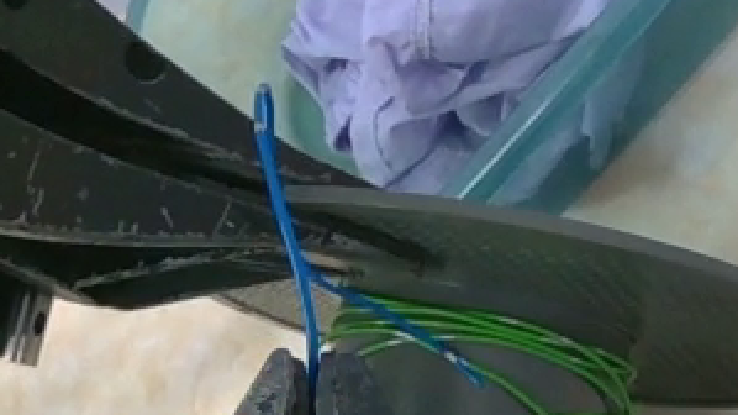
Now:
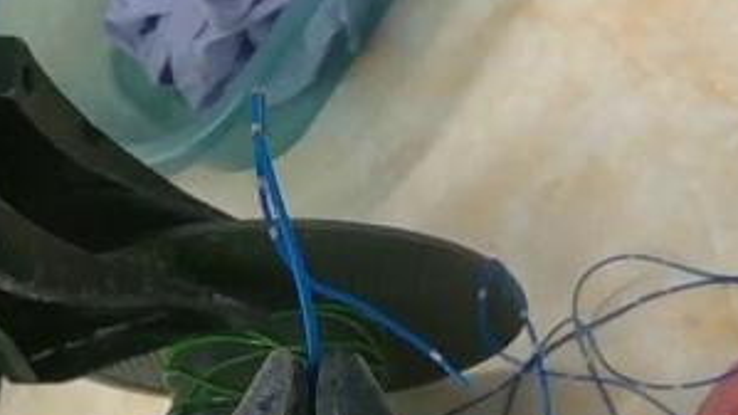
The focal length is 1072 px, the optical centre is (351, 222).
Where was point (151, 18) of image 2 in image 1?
[336, 61]
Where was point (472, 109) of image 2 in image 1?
out of view
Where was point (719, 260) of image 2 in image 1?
out of view
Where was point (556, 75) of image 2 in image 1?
out of view
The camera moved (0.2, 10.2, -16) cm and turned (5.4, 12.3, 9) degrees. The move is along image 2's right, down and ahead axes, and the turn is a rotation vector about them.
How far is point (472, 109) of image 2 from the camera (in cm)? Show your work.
Match in image 1: out of view, so can't triangulate
Depth by eye ≈ 53.7 cm
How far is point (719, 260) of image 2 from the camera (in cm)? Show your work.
Match in image 1: out of view, so can't triangulate
Depth by eye ≈ 44.8 cm
